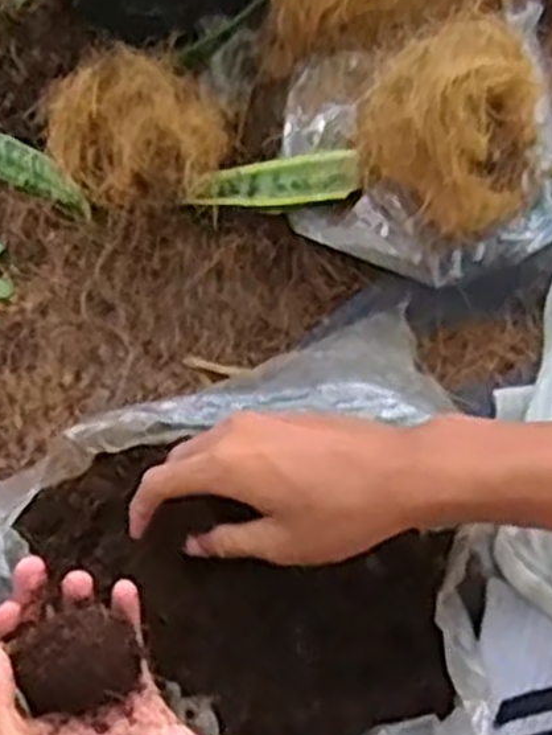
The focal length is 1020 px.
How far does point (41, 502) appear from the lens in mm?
626

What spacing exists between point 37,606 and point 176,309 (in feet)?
0.876

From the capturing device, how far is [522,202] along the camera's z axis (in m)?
0.687

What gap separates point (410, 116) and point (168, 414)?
22.8cm

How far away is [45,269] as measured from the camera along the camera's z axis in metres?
0.711

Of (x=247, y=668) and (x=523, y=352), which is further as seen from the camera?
(x=523, y=352)

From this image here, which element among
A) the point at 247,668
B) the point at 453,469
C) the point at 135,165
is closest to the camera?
the point at 453,469

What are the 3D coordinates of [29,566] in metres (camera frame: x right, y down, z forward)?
(-0.116, 0.094, 0.480)

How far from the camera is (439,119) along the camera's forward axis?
59.9cm

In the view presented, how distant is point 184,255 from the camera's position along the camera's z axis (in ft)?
2.344

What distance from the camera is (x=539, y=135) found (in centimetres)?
68.9

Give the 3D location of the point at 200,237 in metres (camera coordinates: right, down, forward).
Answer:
(-0.054, -0.093, 0.719)

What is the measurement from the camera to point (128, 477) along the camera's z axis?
61.8cm

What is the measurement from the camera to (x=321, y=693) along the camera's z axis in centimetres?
57.5

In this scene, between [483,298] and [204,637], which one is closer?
[204,637]

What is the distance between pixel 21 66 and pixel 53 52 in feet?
0.097

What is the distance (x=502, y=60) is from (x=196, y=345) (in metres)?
0.269

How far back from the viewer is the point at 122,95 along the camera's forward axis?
0.676 metres

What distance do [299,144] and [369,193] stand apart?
0.073 meters

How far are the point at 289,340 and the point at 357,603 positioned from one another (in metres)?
0.202

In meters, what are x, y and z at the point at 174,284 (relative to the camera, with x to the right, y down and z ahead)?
(-0.071, -0.058, 0.707)

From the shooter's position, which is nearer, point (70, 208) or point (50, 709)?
point (50, 709)

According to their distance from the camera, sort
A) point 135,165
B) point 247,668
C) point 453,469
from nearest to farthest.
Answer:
1. point 453,469
2. point 247,668
3. point 135,165
